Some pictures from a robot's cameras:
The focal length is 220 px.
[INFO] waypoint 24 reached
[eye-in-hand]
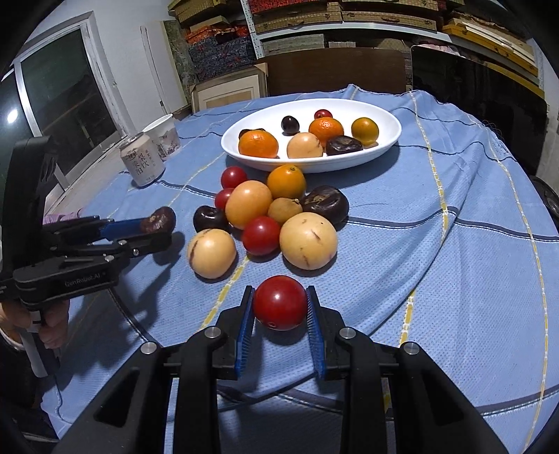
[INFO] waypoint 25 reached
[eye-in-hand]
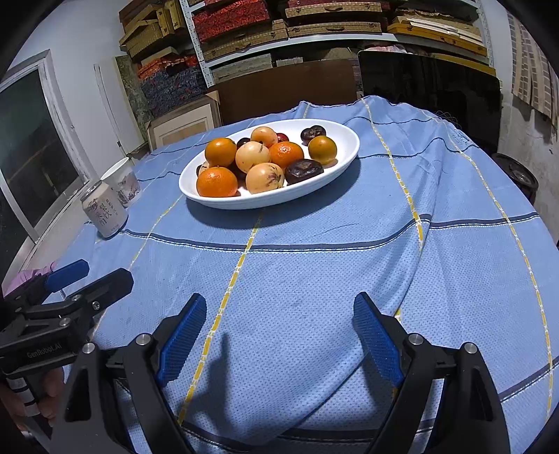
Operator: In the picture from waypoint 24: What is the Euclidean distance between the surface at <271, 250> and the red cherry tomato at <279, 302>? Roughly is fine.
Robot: 68 mm
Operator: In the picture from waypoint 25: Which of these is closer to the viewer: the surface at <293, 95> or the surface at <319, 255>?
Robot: The surface at <319, 255>
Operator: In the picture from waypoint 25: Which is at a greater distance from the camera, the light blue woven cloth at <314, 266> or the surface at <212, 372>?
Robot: The light blue woven cloth at <314, 266>
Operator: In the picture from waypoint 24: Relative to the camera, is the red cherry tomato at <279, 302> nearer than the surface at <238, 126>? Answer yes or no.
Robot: Yes
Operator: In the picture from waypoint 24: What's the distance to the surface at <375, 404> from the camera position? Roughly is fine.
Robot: 42 mm
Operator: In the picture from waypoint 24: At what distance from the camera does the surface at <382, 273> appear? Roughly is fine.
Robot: 140 mm
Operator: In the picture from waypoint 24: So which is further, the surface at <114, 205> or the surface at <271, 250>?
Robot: The surface at <114, 205>
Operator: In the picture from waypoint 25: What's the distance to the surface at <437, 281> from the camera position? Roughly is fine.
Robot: 131 mm
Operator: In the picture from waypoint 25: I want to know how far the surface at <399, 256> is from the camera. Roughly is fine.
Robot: 138 mm
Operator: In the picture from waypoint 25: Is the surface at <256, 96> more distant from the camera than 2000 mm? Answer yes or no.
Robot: No
